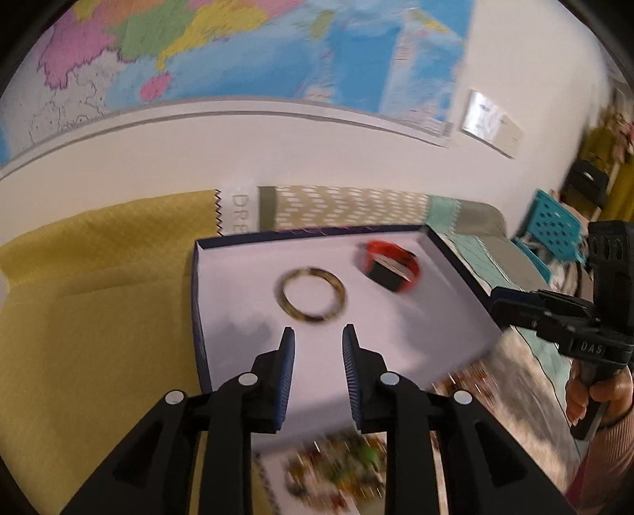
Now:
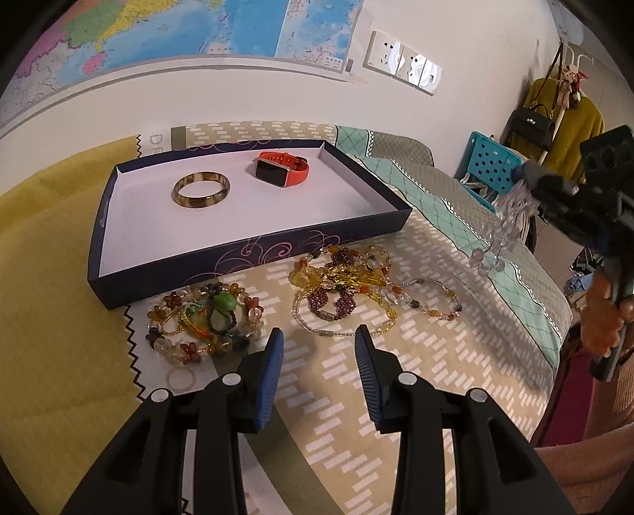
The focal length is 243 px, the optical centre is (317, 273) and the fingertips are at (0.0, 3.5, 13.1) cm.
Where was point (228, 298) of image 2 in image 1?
[370, 451]
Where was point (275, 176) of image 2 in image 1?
[390, 282]
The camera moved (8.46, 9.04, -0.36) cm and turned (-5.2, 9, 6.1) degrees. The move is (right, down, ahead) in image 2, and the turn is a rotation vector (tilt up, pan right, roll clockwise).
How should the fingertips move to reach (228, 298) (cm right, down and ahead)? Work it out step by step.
In image 1: (370, 451)
Lens distortion: too large to triangulate
Depth by eye ~ 14.6 cm
Right of the camera ~ -5.7 cm
Down from the camera ~ 1.5 cm
From the fingertips = (right, down, depth) - fingertips = (-5.7, 1.5, 14.6) - (0.0, 3.5, 13.1) = (-5.7, -2.0, 1.5) cm
Between the fingers? no
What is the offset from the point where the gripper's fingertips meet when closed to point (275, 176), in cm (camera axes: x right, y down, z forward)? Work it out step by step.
In image 1: (390, 282)
Lens distortion: too large to triangulate
Depth by eye ~ 25.7 cm
Right of the camera ~ -4.8 cm
Down from the camera ~ -11.0 cm
From the fingertips = (right, down, depth) - fingertips = (-4.8, -11.0, 25.7) - (0.0, 3.5, 13.1) = (-4.8, -14.5, 12.6) cm
Between the fingers? no
